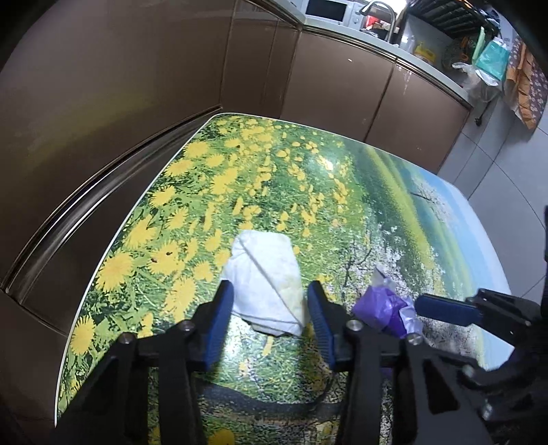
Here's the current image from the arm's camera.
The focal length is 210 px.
Which of the surface at [127, 363] and the surface at [234, 190] is at the greater distance from the camera?
The surface at [234, 190].
what depth is the surface at [215, 165] at
(Unit: millimetres)
217 mm.
The surface at [202, 138] is how far from the camera, in millimetres?
257 mm.
Looking at this photo, what's the depth of the surface at [231, 369], in millimetres?
98 mm.
Where along the depth axis is the surface at [94, 180], counting from the camera, in millimetres?
209 mm.
What's the z-distance of the surface at [147, 322] from the camera, in millimetres?
105 mm.
